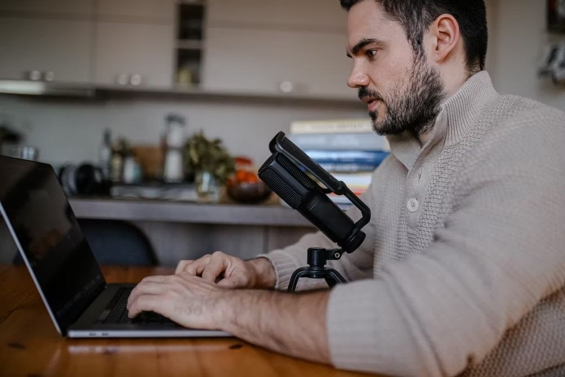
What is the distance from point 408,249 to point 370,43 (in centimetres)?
44

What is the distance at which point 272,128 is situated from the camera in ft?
11.6

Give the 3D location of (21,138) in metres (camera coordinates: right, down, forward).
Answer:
(-1.74, -0.33, 3.42)

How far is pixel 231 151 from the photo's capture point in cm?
353

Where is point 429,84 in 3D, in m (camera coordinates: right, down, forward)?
(0.31, -0.22, 1.08)

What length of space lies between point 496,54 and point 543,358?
2.96m

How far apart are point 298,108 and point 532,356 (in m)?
2.92

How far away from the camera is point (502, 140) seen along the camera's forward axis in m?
0.77

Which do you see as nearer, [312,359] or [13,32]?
[312,359]

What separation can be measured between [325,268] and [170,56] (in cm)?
269

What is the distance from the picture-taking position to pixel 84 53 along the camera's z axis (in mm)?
3199

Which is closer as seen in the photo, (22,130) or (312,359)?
(312,359)

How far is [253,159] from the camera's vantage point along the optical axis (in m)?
3.53

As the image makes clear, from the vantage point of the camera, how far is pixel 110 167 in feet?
10.7

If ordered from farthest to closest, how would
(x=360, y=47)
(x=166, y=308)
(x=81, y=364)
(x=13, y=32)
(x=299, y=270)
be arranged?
(x=13, y=32)
(x=360, y=47)
(x=299, y=270)
(x=166, y=308)
(x=81, y=364)

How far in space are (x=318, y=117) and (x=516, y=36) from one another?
1317mm

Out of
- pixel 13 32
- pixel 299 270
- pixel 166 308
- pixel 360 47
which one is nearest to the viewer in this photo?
pixel 166 308

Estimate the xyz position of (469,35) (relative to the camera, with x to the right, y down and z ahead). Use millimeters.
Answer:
(399, -324, 1091)

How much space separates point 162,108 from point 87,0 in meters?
0.80

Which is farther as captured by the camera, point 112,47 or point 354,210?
point 112,47

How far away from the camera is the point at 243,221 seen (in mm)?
1771

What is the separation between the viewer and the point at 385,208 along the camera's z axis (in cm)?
116

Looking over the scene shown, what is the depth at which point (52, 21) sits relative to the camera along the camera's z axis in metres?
3.19
